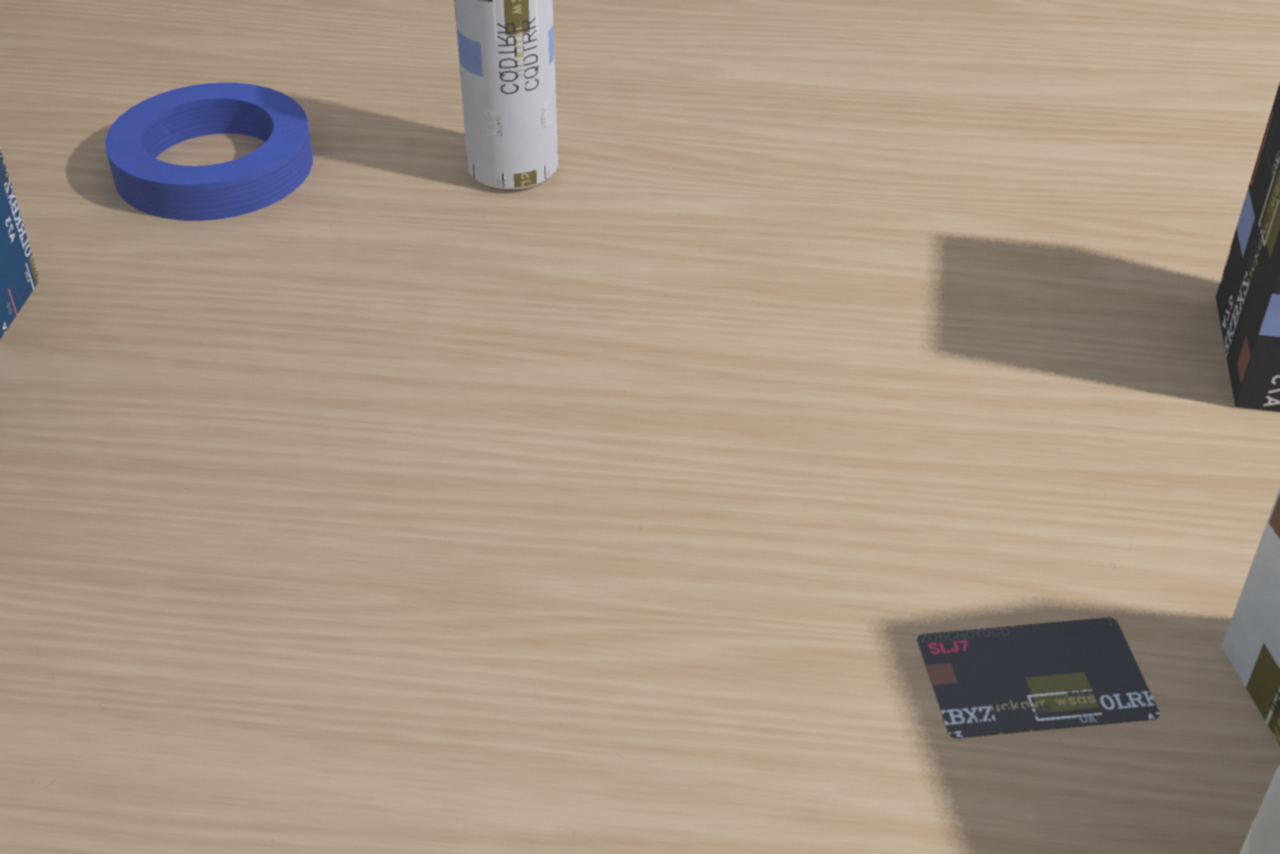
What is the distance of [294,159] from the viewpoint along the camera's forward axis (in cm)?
90.6

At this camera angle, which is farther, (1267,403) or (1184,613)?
(1267,403)

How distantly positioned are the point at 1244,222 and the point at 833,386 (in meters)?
0.223

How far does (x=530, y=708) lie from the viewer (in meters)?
0.629

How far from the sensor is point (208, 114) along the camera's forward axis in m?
0.953

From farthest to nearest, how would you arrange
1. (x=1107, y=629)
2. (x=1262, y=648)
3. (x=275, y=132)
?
(x=275, y=132) → (x=1107, y=629) → (x=1262, y=648)

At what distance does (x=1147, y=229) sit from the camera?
887 millimetres

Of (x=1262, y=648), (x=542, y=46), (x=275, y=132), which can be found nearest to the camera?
(x=1262, y=648)

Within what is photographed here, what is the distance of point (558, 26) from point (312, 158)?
0.222m

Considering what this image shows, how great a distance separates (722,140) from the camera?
959 mm

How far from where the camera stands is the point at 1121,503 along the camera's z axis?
2.361 ft

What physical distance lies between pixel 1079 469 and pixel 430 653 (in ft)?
1.022

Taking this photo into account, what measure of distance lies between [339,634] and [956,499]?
281 mm

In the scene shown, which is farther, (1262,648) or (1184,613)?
(1184,613)

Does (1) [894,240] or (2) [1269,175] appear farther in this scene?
(1) [894,240]

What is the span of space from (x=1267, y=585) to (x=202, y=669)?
1.388 feet

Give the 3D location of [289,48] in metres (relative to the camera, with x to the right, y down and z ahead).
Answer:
(-0.231, -0.250, 1.045)

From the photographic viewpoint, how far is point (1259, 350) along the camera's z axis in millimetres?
746

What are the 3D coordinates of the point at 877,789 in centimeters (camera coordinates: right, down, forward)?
(9.0, 13.7, 60.1)

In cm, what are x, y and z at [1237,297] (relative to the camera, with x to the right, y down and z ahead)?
(29.8, -6.5, 79.0)

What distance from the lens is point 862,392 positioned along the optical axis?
779mm

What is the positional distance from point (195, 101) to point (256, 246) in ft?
0.431

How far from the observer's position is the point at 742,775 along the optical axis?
1.986 ft
